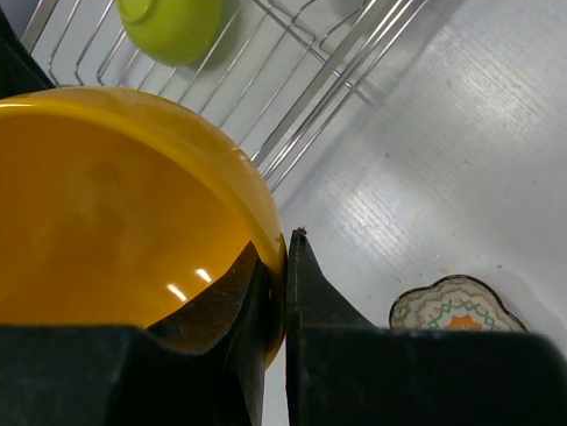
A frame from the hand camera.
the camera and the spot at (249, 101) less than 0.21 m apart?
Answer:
nope
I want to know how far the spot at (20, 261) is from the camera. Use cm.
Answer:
The spot at (20, 261) appears at a camera distance of 16.2 cm.
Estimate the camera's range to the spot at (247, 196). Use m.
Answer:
The spot at (247, 196) sits 0.118 m from the camera.
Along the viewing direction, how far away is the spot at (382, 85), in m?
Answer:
From the lens, the spot at (382, 85) is about 0.382 m away.
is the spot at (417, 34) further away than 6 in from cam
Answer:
yep
